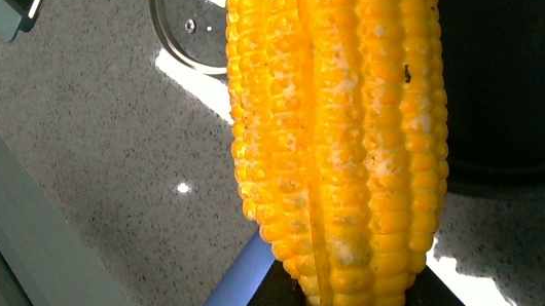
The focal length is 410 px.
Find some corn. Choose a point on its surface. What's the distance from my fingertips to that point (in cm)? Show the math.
Where the fingertips would meet: pixel (331, 246), depth ≈ 10.0 cm
Corn: pixel (335, 109), depth ≈ 7.3 cm
Ahead = object depth - fingertip depth = 7.3 - 10.0 = -2.7 cm
Right of the fingertips ≈ -0.1 cm
Down from the fingertips ≈ -3.1 cm
Distance = √(ahead² + right² + down²) = √((-2.7)² + (-0.1)² + (-3.1)²) = 4.1 cm
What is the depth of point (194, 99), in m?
0.311
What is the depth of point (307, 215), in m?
0.075
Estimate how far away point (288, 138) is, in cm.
7.6
